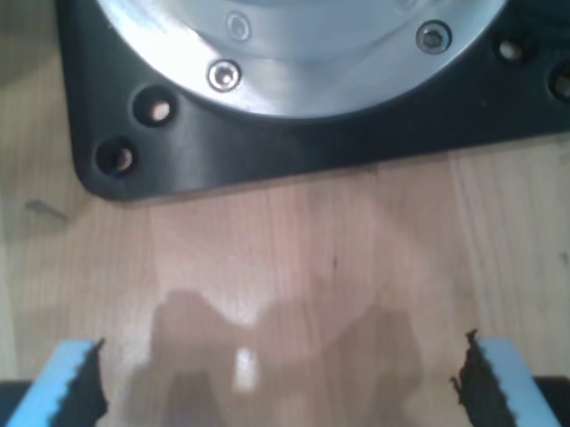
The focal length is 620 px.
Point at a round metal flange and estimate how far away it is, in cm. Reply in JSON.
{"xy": [319, 16], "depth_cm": 10.9}
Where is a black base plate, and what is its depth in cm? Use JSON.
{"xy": [485, 99], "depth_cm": 16.1}
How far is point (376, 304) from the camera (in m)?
0.167
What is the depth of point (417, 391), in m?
0.164
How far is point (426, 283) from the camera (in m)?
0.166
